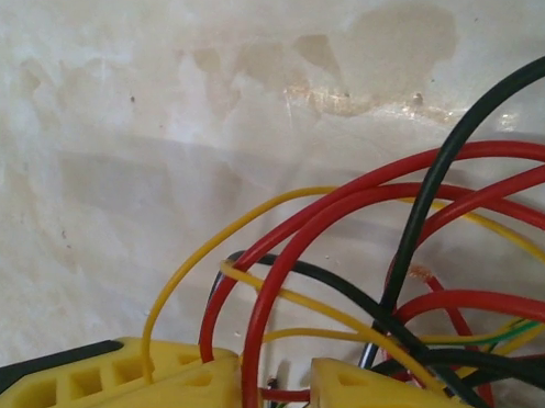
Looking at the spot at pixel (237, 174) and the spot at pixel (341, 25), the camera sits closer to the spot at pixel (341, 25).
The spot at pixel (359, 185) appears at a camera distance of 92 mm.
The 3D distance between the spot at pixel (341, 25) and the spot at pixel (237, 174) comes to 53 mm.
The depth of the spot at pixel (243, 43) is 125 mm.
The camera sees the spot at pixel (121, 9) at a depth of 147 mm.
The camera is separated from the spot at pixel (86, 394) by 111 mm.
